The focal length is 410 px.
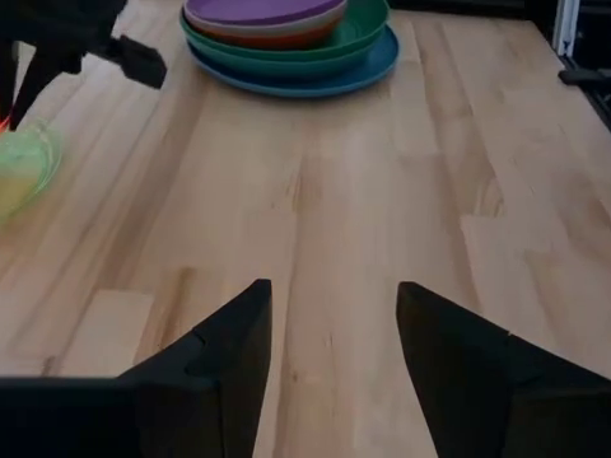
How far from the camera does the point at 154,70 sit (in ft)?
1.016

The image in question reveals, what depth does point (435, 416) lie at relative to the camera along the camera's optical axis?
0.083 m

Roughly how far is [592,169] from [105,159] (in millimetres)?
456

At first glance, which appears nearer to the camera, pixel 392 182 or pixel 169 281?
pixel 169 281

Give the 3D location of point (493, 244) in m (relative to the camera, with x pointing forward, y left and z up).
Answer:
(0.327, -0.149, -0.013)

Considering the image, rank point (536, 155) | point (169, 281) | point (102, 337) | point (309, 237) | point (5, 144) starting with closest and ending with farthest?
1. point (102, 337)
2. point (169, 281)
3. point (309, 237)
4. point (5, 144)
5. point (536, 155)

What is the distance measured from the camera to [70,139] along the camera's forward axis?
0.378m

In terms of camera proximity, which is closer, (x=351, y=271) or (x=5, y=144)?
(x=351, y=271)

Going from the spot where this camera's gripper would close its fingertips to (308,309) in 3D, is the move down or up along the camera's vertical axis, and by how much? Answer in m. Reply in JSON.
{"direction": "down", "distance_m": 0.035}

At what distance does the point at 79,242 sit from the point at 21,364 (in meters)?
0.093

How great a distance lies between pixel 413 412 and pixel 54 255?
26.5 cm

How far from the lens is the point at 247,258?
30.4 cm

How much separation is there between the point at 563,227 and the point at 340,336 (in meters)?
0.219

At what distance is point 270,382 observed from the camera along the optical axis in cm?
24.7

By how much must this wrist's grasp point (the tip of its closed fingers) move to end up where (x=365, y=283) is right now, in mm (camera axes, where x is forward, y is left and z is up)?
(188, -34, -19)

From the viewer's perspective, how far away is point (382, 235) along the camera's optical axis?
326mm

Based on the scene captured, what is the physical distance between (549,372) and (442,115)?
420mm

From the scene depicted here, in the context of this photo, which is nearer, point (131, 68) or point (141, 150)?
point (131, 68)

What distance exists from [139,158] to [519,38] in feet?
1.747

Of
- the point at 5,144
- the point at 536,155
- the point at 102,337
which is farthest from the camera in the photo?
the point at 536,155

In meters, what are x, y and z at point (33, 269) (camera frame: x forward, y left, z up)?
(0.286, 0.190, -0.028)

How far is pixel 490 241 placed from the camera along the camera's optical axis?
329 mm

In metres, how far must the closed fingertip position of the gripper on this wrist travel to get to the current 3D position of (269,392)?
0.157

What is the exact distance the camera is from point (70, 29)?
273mm

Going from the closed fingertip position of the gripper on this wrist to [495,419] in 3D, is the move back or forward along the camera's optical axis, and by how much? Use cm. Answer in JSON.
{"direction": "back", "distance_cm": 4.7}

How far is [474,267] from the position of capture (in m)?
0.312

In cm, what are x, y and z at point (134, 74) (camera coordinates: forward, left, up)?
(30.6, 12.7, 11.5)
